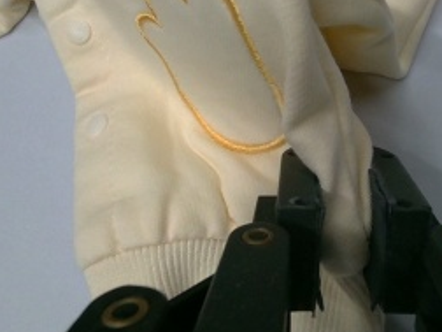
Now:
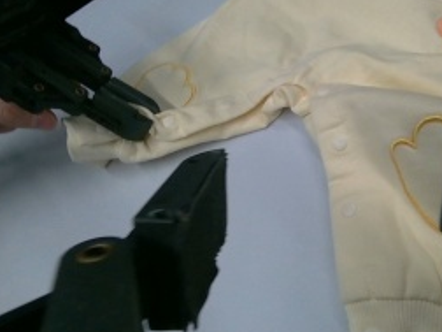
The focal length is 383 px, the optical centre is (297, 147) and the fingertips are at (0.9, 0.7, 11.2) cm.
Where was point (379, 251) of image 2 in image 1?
[135, 178]
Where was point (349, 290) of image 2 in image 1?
[87, 247]
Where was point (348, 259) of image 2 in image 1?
[88, 199]
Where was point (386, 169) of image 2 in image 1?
[152, 62]
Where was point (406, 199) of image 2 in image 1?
[179, 99]
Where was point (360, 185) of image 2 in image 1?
[118, 91]
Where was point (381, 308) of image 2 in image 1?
[132, 262]
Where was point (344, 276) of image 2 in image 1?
[81, 227]
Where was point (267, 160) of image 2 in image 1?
[9, 79]
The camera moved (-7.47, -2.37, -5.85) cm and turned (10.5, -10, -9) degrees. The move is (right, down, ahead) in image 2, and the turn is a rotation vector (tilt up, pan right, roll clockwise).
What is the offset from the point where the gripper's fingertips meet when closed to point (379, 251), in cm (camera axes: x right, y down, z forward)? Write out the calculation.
Same point in image 1: (135, 178)
Lens distortion: small
With the camera's turn undone = (135, 178) rotated by (-10.5, 10, 9) degrees = (198, 226)
Parallax in x = 198 - 379 = -181 px
Pixels from centre = 198 - 297 = -99 px
Depth = (focal length * move right - pixels from centre * move ahead) / parallax = (383 * (-7.47) - (-99) * (-5.85)) / (-181) = (-2861.01 - 579.15) / (-181) = -3440.16 / (-181) = 19.0 cm
Right of the camera = (x - centre x) * depth / focal length = (379 - 297) * 19.0 / 383 = 4.1 cm
Down from the camera = (y - centre y) * depth / focal length = (251 - 147) * 19.0 / 383 = 5.2 cm
From the fingertips = (right, down, depth) - fingertips = (4.1, 5.2, 19.0) - (0.9, 0.7, 11.2) = (3.2, 4.5, 7.8) cm
Is that point where the fingertips would close? no
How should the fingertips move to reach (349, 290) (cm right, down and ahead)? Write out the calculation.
Same point in image 1: (87, 247)
Lens distortion: small
With the camera's turn undone = (87, 247) rotated by (-10.5, 10, 9) degrees = (140, 286)
Parallax in x = 140 - 349 = -209 px
Pixels from centre = 140 - 297 = -157 px
Depth = (focal length * move right - pixels from centre * move ahead) / parallax = (383 * (-7.47) - (-157) * (-5.85)) / (-209) = (-2861.01 - 918.45) / (-209) = -3779.46 / (-209) = 18.1 cm
Right of the camera = (x - centre x) * depth / focal length = (349 - 297) * 18.1 / 383 = 2.5 cm
Down from the camera = (y - centre y) * depth / focal length = (290 - 147) * 18.1 / 383 = 6.8 cm
From the fingertips = (right, down, depth) - fingertips = (2.5, 6.8, 18.1) - (0.9, 0.7, 11.2) = (1.6, 6.1, 6.9) cm
Is that point where the fingertips would close? no
